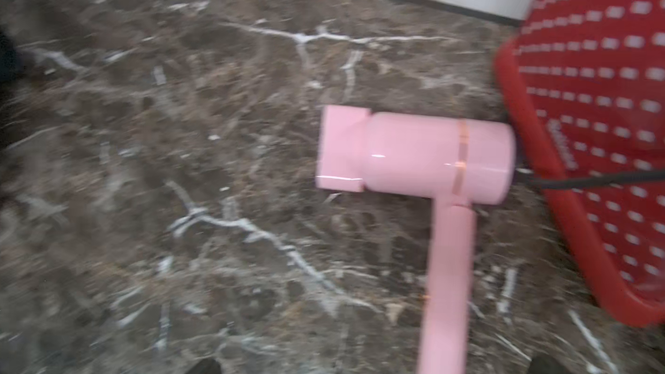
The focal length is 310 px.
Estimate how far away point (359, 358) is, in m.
0.25
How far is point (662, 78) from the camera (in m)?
0.18
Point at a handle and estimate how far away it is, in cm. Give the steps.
Position in the image: (449, 270)
Endpoints: (427, 291), (469, 295)
Span in pixels = √((469 - 427)² + (295 - 291)²) = 42 px
True span ≈ 3.1 cm
Distance from the camera = focal length · true span / span in pixels = 310 · 3.1 / 42 = 22.9 cm
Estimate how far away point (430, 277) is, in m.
0.25
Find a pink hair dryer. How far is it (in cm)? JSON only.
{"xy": [446, 160], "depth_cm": 24.9}
